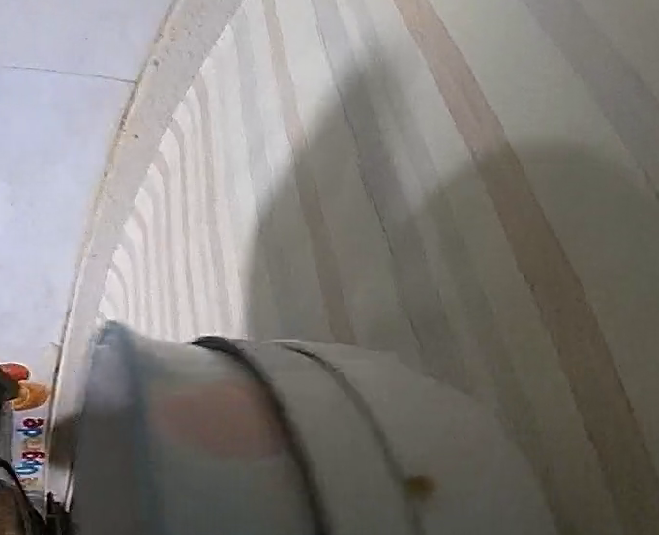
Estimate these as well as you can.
pixel (409, 282) depth value (millimeters): 177
pixel (369, 132) to pixel (53, 362) straight line (millimeters): 623
foreground pick, pixel (369, 132) vs pixel (489, 174): pixel (489, 174)
real distance pixel (489, 174) to pixel (317, 422) (millimeters): 95
pixel (53, 362) distance from viewpoint (millimeters): 694
